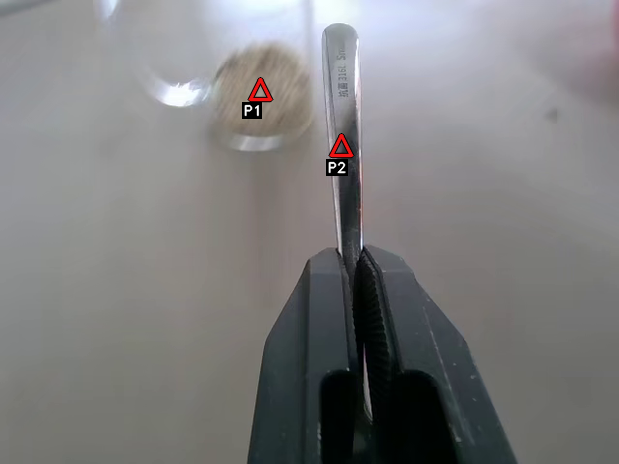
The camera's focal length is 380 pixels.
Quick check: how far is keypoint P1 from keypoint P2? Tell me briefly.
Approximately 10 cm.
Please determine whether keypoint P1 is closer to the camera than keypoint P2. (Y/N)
N
